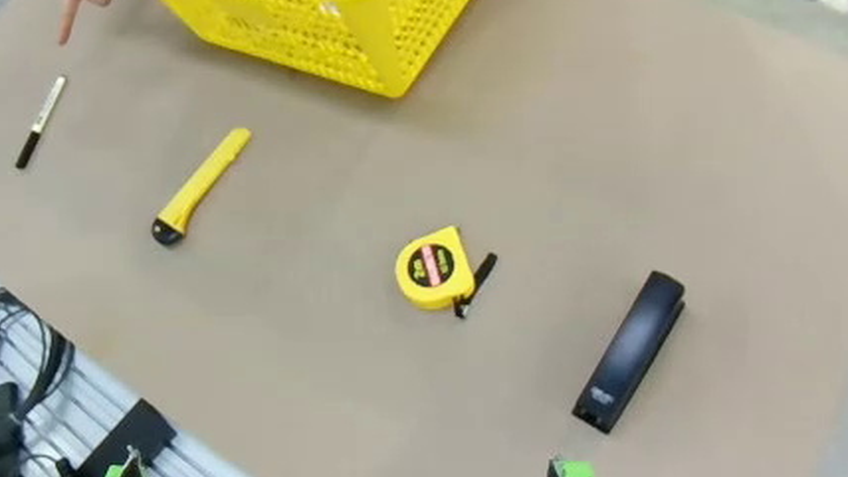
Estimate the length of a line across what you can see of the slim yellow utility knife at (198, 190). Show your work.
True size: about 14.6 cm
Endpoints: (159, 240), (247, 130)
Apparent size = sqrt((247 - 159)^2 + (240 - 130)^2) = 141 px
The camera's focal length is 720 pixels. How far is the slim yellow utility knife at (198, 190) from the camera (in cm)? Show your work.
Distance from the camera = focal length * true size / apparent size = 720 * 14.6 / 141 = 74.6 cm
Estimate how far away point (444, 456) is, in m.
0.534
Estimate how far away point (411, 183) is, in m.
0.656
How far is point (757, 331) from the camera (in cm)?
46.4
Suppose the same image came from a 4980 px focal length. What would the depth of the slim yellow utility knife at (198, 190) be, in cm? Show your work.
Distance from the camera = focal length * true size / apparent size = 4980 * 14.6 / 141 = 515.7 cm
